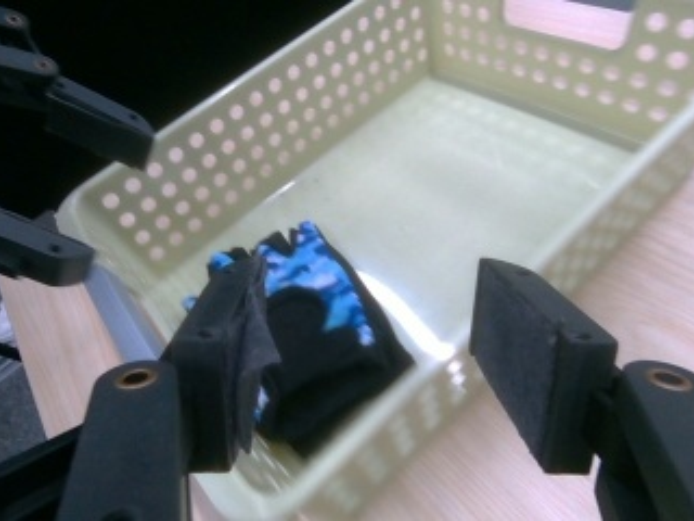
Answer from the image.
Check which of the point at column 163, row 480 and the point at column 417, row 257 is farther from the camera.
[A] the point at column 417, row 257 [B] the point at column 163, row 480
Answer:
[A] the point at column 417, row 257
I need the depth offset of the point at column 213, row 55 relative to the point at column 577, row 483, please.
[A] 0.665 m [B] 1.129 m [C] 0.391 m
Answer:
[A] 0.665 m
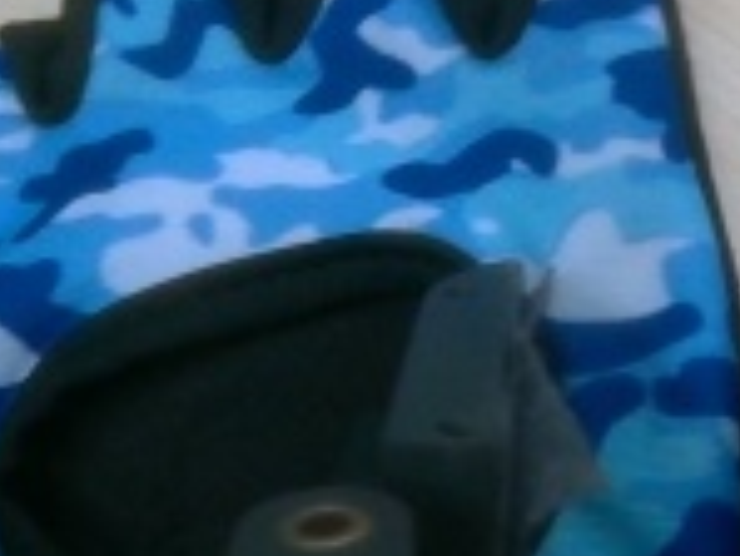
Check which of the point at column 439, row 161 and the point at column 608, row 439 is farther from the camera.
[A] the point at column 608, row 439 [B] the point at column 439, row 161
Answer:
[B] the point at column 439, row 161
